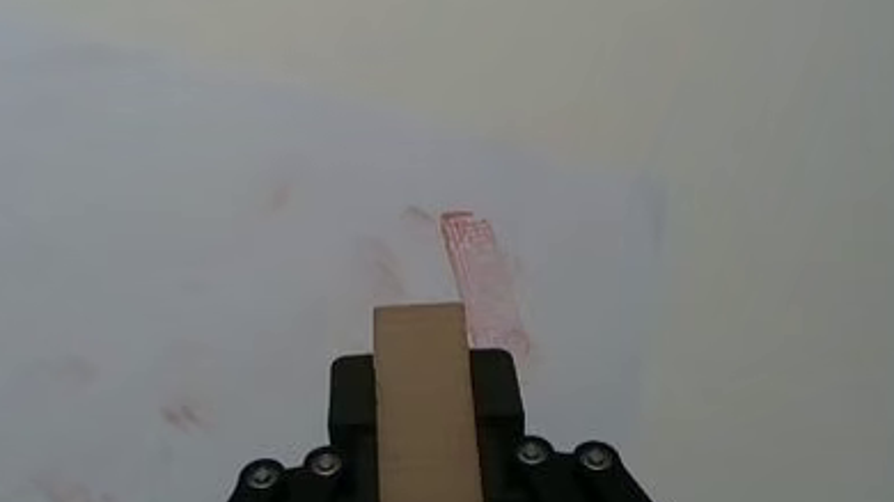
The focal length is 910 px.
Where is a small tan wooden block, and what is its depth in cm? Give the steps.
Pixel: (425, 374)
Edge pixels: (379, 435), (476, 429)
Size in the image = sqrt((476 - 379)**2 + (435 - 429)**2) = 97 px
Physical size ~ 1.6 cm
Distance = focal length * physical size / size in the image = 910 * 1.6 / 97 = 15.0 cm
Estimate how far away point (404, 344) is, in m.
0.163
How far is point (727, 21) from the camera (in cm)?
28.2
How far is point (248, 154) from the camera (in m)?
0.243
